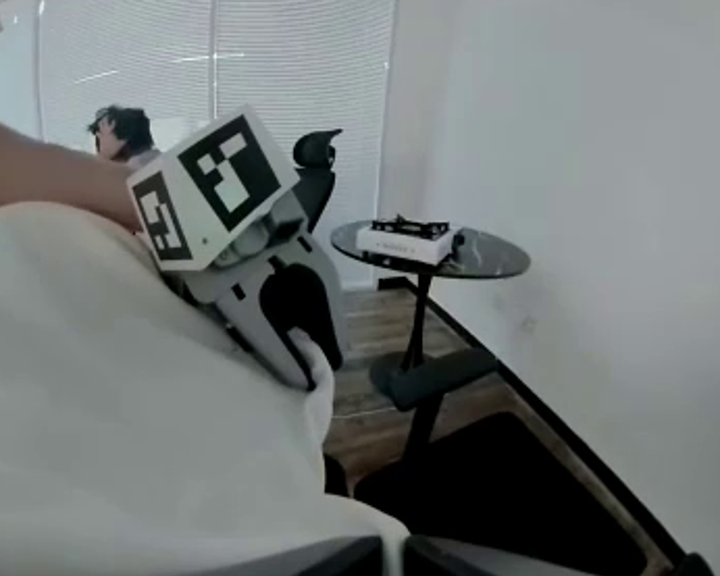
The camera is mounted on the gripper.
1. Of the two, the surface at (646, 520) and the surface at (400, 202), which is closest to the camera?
The surface at (646, 520)
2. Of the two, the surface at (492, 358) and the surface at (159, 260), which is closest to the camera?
The surface at (159, 260)
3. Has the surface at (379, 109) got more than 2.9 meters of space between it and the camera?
No
